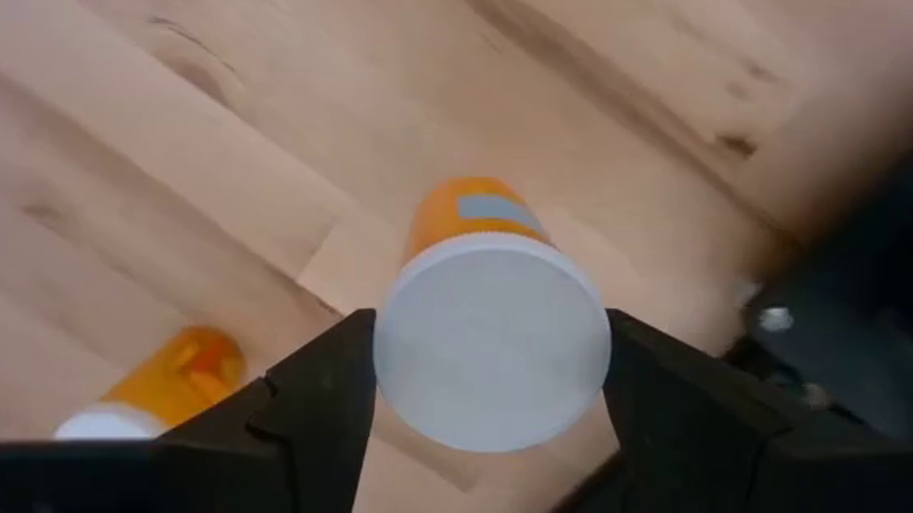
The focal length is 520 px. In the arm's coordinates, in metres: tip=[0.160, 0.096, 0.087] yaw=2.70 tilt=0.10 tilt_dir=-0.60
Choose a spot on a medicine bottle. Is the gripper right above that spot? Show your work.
Medicine bottle: pixel (479, 219)
Spot straight below the gripper: (494, 328)
Gap right in the image ≈ -0.004 m
Gap up in the image ≈ 0.019 m
Image right, in the arm's axes = (cos(yaw), sin(yaw)) = (cos(2.70), sin(2.70)) = (-0.904, 0.427)
Image up, in the arm's axes = (-sin(yaw), cos(yaw)) = (-0.427, -0.904)
Move = gap right × image right + gap up × image up = -0.004 × (-0.904, 0.427) + 0.019 × (-0.427, -0.904) = (-0.004, -0.019) m
New position = tip + move = (0.160, 0.096) + (-0.004, -0.019) = (0.156, 0.077) m
Distance to move = √((-0.004)² + (-0.019)²) = 0.019 m
Lined up (within 0.02 m)? 0.019 < 0.02, so yes
